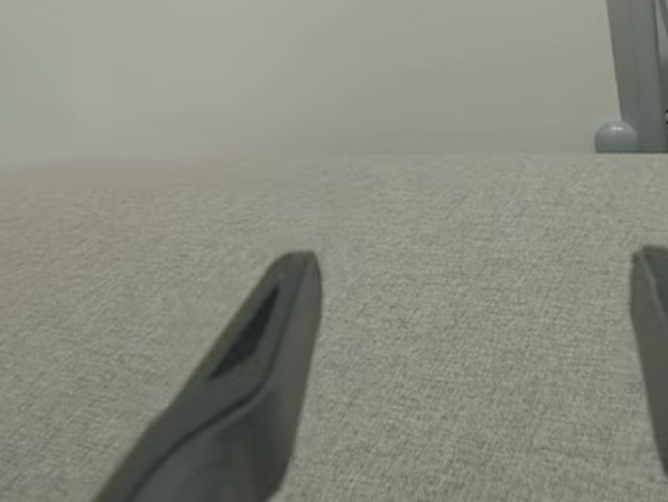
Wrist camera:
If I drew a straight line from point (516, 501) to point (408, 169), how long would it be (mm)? 241 millimetres
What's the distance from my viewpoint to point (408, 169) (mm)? 420 millimetres
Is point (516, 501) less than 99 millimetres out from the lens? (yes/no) no
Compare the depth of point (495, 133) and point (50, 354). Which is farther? point (495, 133)
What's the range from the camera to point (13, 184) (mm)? 575 millimetres
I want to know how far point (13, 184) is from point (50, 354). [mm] 270 millimetres
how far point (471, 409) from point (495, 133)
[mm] 518 millimetres
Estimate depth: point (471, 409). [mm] 240 millimetres
